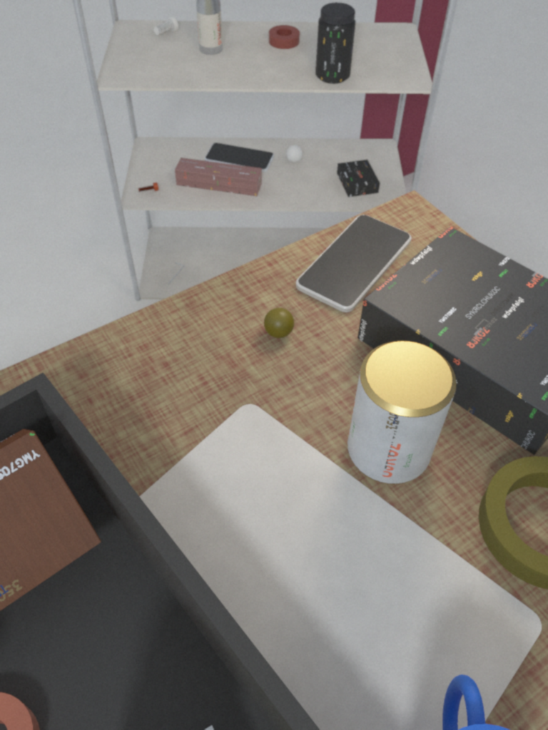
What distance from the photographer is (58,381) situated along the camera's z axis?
656mm

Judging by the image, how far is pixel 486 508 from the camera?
1.805 feet

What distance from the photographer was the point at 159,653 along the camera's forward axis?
0.498 metres

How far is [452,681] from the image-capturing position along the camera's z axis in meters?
0.428

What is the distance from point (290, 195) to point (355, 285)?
33.31 inches

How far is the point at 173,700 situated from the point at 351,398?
301mm

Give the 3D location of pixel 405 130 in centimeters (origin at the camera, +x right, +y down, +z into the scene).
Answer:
(36.5, -65.2, 189.4)

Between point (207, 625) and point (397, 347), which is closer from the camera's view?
point (207, 625)

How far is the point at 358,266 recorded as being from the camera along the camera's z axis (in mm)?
748

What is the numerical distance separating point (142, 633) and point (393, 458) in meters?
0.235

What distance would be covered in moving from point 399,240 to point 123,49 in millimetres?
882

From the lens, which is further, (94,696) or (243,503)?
(243,503)

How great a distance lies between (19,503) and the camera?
47.9 cm

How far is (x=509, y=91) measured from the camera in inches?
92.32

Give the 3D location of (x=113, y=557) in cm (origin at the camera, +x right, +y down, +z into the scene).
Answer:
(-12.7, 15.3, 54.3)

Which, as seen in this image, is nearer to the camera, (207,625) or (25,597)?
(207,625)

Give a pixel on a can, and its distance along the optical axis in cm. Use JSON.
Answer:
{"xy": [399, 410], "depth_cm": 50.7}

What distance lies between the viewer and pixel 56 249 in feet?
5.976

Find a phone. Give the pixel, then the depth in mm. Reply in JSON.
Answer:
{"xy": [353, 263], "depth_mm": 751}
